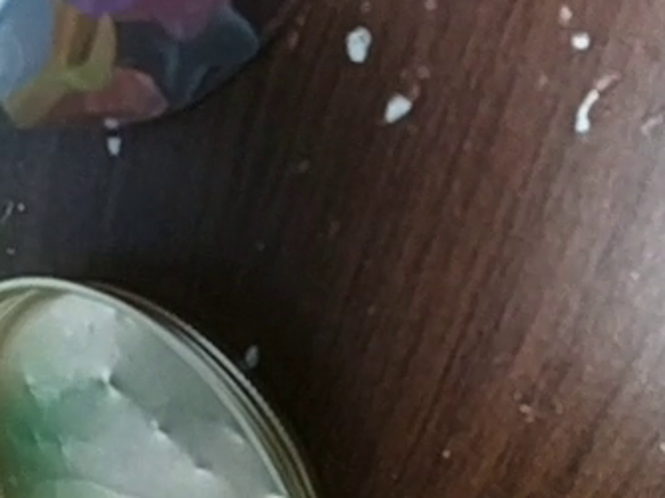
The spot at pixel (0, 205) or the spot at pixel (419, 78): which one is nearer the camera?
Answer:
The spot at pixel (419, 78).
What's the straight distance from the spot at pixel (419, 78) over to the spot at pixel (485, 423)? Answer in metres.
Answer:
Approximately 0.046 m.
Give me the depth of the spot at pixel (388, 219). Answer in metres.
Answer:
Approximately 0.087 m.
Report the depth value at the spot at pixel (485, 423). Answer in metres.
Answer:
Approximately 0.087 m.
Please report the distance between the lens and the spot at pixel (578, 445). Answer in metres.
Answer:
Approximately 0.083 m.
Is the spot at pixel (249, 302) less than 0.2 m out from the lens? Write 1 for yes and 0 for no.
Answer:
1
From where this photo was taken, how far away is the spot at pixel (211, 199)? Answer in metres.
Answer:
Approximately 0.095 m.
